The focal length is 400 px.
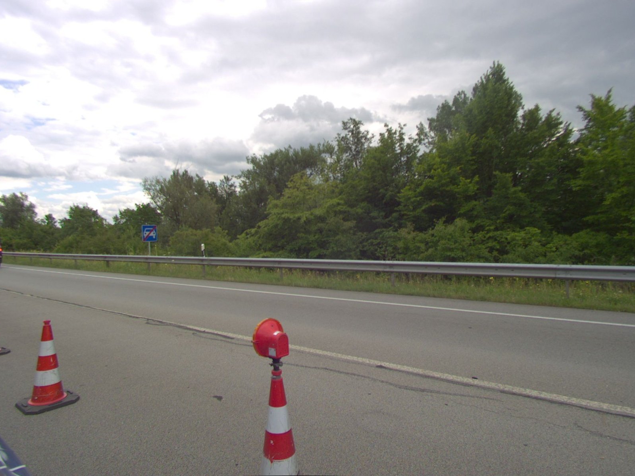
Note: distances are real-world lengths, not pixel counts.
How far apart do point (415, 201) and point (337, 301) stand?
27.2 ft

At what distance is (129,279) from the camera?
15591 mm

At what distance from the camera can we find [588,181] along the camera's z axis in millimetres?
13908

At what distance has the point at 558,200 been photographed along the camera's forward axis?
615 inches

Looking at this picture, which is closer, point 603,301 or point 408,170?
point 603,301

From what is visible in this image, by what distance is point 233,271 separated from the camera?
54.9 ft

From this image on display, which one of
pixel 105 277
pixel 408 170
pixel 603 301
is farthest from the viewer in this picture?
pixel 408 170

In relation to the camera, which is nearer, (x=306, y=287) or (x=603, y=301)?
(x=603, y=301)

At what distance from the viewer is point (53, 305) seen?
927cm

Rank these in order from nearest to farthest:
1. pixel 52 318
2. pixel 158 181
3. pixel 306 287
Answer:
pixel 52 318 → pixel 306 287 → pixel 158 181

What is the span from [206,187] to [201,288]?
63508 mm

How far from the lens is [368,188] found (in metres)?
19.3

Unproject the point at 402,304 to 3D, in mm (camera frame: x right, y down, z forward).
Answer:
(1811, 1397, 8608)

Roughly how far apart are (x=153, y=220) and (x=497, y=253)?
41151mm

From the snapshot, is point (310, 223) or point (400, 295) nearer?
point (400, 295)

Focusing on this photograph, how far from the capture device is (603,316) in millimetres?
7098

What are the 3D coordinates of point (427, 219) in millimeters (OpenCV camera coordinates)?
(4401, -747, 16179)

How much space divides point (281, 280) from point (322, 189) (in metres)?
7.69

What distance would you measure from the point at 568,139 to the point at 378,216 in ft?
25.7

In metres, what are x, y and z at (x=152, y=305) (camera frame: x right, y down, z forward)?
(-3.87, 1.53, 9.11)

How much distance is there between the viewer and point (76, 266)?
864 inches

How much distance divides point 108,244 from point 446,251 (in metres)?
24.7

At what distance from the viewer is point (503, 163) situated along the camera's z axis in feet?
62.6
